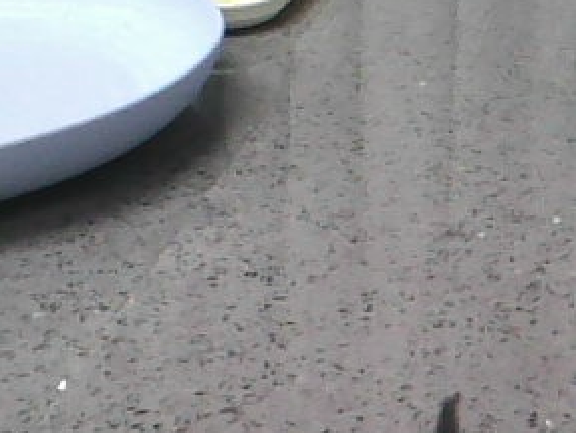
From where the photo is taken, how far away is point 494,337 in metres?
0.251

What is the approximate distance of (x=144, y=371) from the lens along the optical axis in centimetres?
24.7

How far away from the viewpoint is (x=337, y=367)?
9.57 inches

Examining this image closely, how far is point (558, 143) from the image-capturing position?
0.352 meters

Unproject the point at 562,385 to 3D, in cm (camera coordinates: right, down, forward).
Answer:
(6.6, 4.1, 23.1)

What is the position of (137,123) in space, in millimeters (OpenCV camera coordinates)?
(-47, -29, 325)

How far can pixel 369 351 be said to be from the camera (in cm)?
24.8

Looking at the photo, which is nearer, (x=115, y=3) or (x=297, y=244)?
(x=297, y=244)

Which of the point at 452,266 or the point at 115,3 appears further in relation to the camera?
the point at 115,3

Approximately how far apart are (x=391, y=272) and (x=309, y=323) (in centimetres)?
3.3

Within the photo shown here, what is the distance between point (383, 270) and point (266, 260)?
0.114 ft

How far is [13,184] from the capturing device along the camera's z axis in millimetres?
307

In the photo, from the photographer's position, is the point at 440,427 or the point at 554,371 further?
the point at 554,371

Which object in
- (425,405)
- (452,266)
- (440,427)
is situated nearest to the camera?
(440,427)

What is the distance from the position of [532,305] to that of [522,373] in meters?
0.031

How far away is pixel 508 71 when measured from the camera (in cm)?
41.8

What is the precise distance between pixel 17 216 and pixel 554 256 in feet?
0.547

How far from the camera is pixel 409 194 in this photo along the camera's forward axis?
32.3 cm

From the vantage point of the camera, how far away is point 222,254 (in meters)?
0.295

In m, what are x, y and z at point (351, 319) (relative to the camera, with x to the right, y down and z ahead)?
(0.017, 0.027, 0.261)

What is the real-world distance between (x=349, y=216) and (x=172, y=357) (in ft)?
0.276

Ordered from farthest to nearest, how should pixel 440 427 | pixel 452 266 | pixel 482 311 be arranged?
1. pixel 452 266
2. pixel 482 311
3. pixel 440 427

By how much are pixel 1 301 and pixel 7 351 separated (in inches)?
0.96
